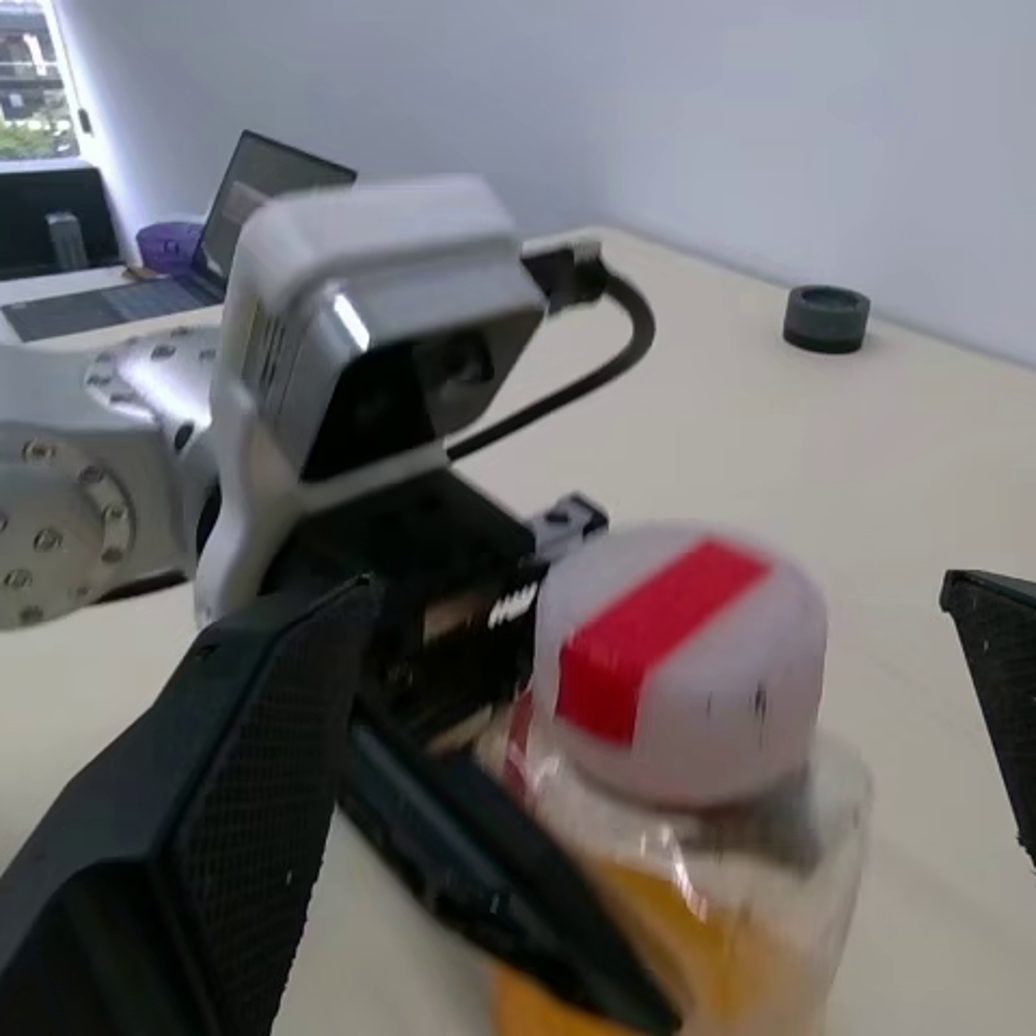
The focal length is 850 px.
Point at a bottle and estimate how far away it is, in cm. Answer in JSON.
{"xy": [659, 750], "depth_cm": 10.8}
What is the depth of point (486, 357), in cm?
15.4
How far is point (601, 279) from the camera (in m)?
0.192
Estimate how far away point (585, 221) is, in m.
0.945
